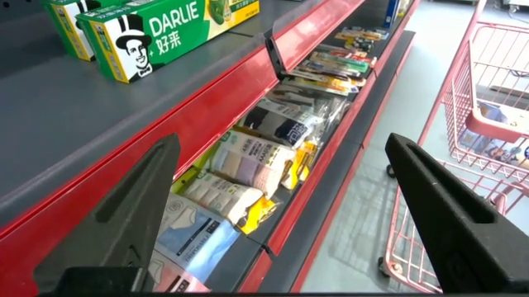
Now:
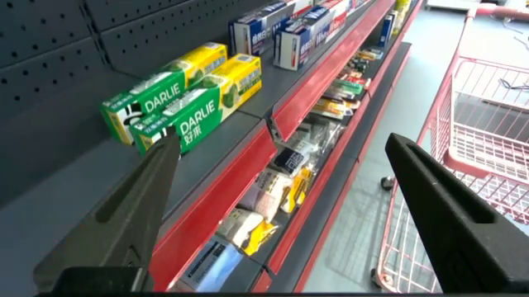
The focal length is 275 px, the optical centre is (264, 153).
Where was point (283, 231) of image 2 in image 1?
[284, 208]
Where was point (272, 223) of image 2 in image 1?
[272, 199]
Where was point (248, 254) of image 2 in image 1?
[245, 233]
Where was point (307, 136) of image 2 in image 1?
[311, 109]
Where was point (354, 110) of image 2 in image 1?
[359, 88]
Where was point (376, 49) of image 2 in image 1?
[381, 30]
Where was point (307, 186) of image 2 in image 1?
[310, 160]
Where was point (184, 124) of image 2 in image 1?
[155, 21]
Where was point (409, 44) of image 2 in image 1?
[413, 33]
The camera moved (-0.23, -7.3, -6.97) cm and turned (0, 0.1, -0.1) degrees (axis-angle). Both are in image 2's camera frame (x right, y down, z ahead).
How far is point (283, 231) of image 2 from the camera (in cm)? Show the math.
Same point in image 1: (284, 208)
Lens distortion: small
Corrected for the turn = (284, 208) rotated by (0, -0.1, 0.1) degrees = (283, 208)
Parallax in y = 208 - 231 = -23 px
Pixels from centre = 208 - 153 = 55 px
Depth = (focal length · move down - pixels from centre · move ahead) / parallax = (275 · (-7.3) - 55 · (-6.97)) / (-23) = (-2007.5 - (-383.35)) / (-23) = -1624.15 / (-23) = 70.6 cm
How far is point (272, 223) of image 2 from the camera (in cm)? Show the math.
Same point in image 1: (272, 199)
Lens distortion: small
Corrected for the turn = (272, 199) rotated by (0, -0.1, 0.1) degrees = (271, 199)
Parallax in y = 199 - 223 = -24 px
Pixels from centre = 199 - 153 = 46 px
Depth = (focal length · move down - pixels from centre · move ahead) / parallax = (275 · (-7.3) - 46 · (-6.97)) / (-24) = (-2007.5 - (-320.62)) / (-24) = -1686.88 / (-24) = 70.3 cm
